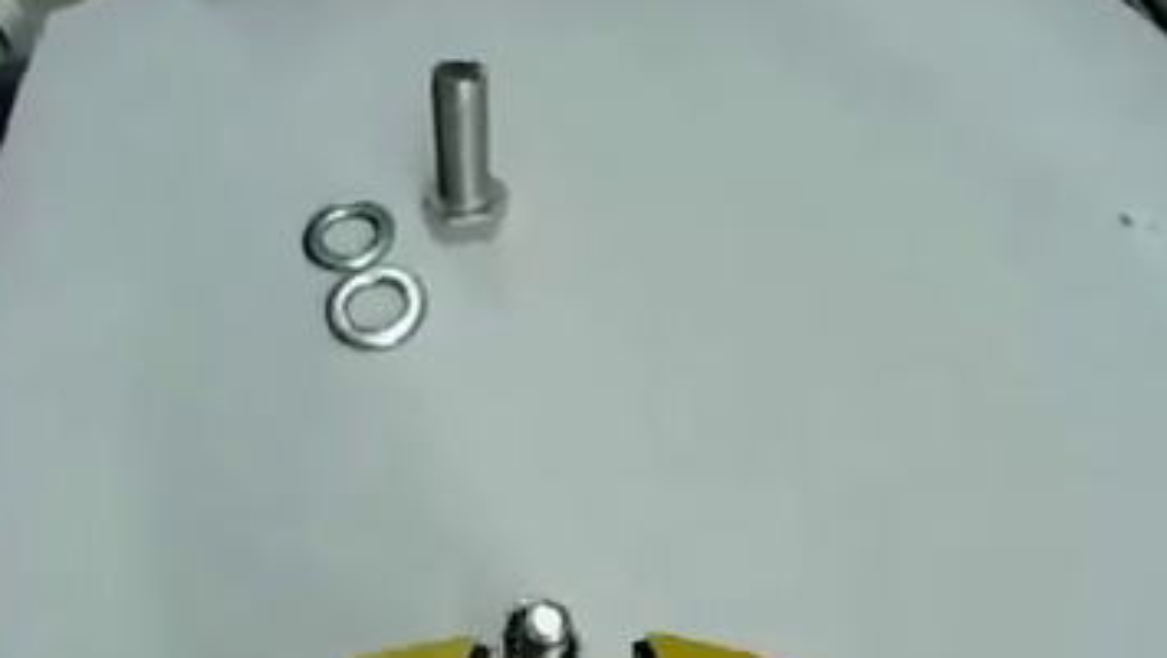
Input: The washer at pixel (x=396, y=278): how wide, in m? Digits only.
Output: 0.035
